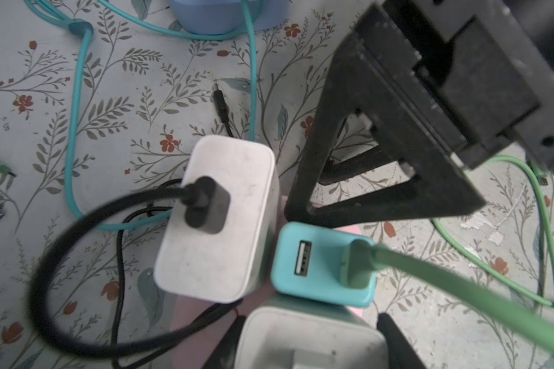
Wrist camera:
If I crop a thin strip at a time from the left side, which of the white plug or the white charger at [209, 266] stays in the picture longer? the white plug
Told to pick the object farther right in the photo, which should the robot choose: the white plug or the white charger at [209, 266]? the white plug
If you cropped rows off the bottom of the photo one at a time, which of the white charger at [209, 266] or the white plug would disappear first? the white plug
